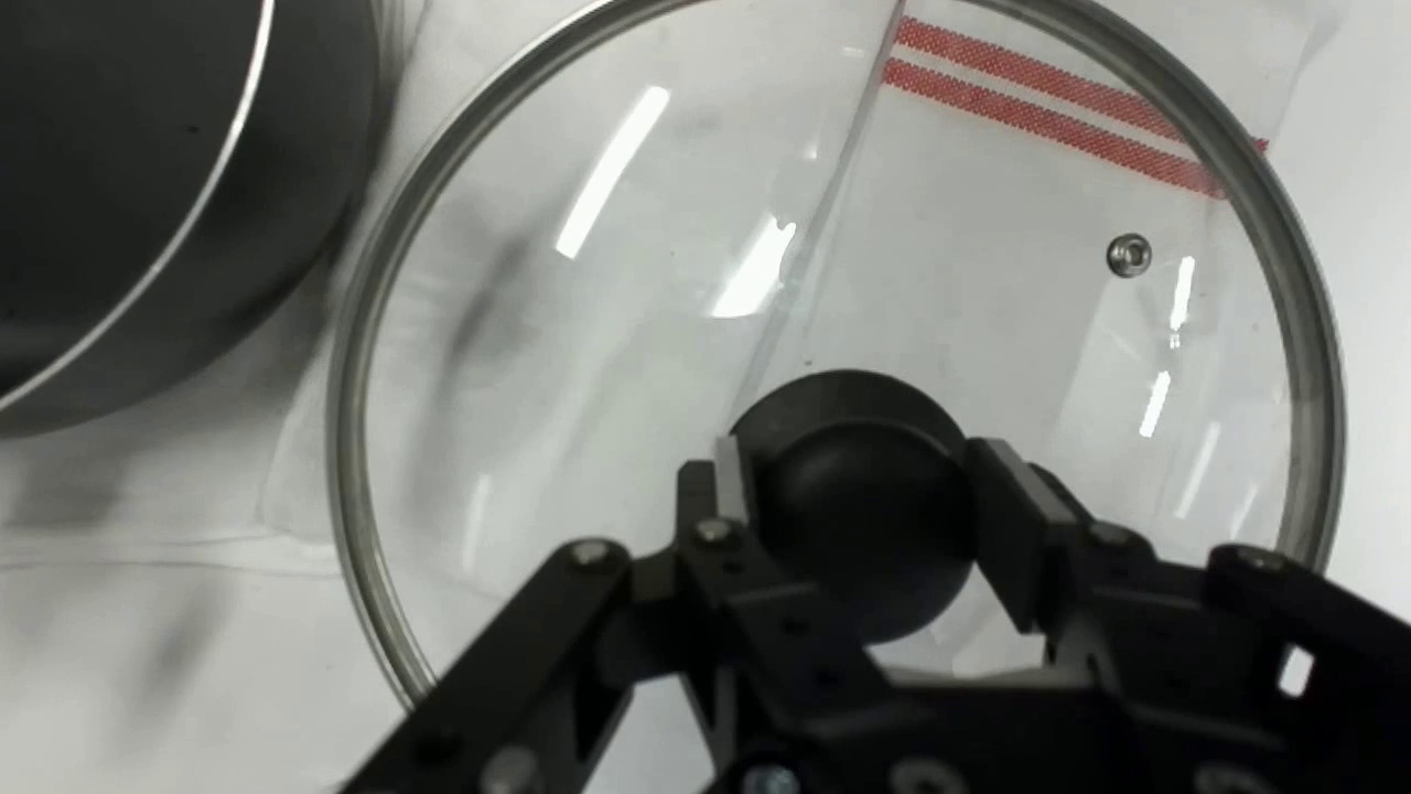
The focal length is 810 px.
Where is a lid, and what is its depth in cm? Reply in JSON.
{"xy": [708, 216], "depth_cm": 28.1}
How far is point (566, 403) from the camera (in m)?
0.283
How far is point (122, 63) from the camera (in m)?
0.263
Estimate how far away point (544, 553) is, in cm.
28.6
